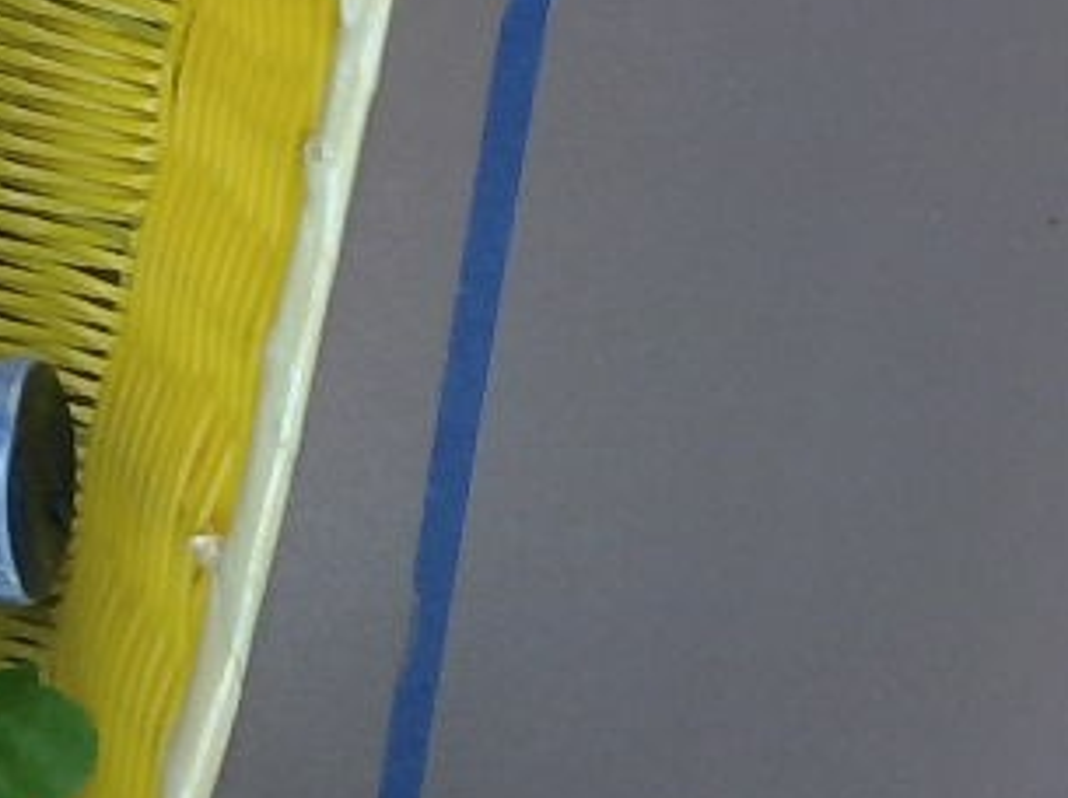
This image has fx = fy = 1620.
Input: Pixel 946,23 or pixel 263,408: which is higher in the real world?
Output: It's pixel 263,408.
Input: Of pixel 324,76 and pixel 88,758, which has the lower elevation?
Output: It's pixel 88,758.
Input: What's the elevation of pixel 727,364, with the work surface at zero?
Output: Its height is 0 cm.
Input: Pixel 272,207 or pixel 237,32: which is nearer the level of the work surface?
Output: Pixel 237,32 is lower.
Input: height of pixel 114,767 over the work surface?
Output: It's 5 cm up.
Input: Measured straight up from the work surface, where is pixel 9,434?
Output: Its height is 5 cm.
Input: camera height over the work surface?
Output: It's 35 cm up.
